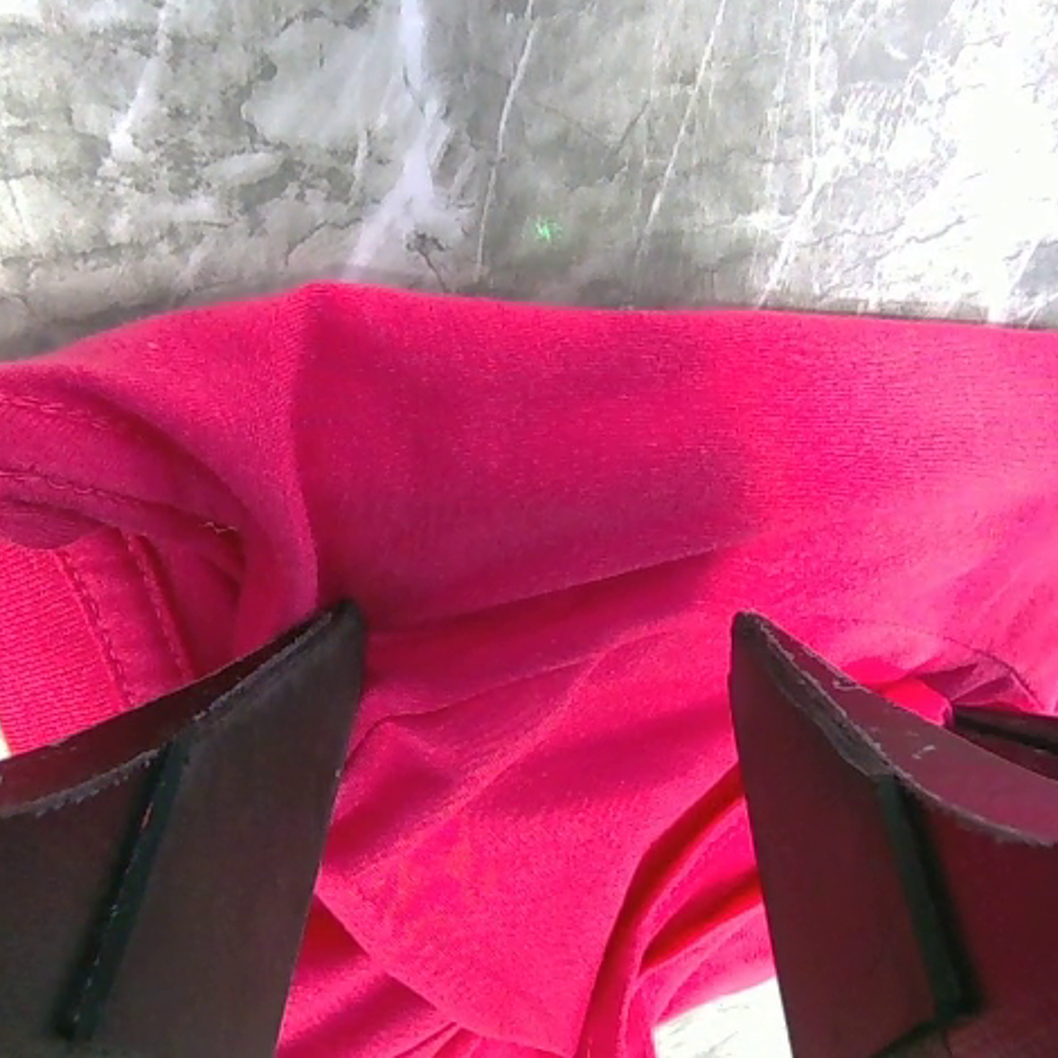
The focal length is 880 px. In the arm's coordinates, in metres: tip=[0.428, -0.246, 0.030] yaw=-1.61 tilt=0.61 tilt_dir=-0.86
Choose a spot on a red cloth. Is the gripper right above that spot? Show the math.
Red cloth: at (550, 496)
Where the gripper would land: (533, 619)
Gap right in the picture ≈ 0.003 m
Gap up in the picture ≈ 0.023 m
Picture right, in the arm's axes = (cos(yaw), sin(yaw)) = (cos(-1.61), sin(-1.61)) = (-0.039, -0.999)
Picture up, in the arm's axes = (-sin(yaw), cos(yaw)) = (0.999, -0.039)
Move = gap right · picture right + gap up · picture up = 0.003 · (-0.039, -0.999) + 0.023 · (0.999, -0.039) = (0.023, -0.004) m
Goal = tip + move = (0.428, -0.246) + (0.023, -0.004) = (0.451, -0.250) m
Length of the move = √(0.023² + (-0.004)²) = 0.023 m
Lined up (within 0.02 m)? 0.023 ≥ 0.02, so no
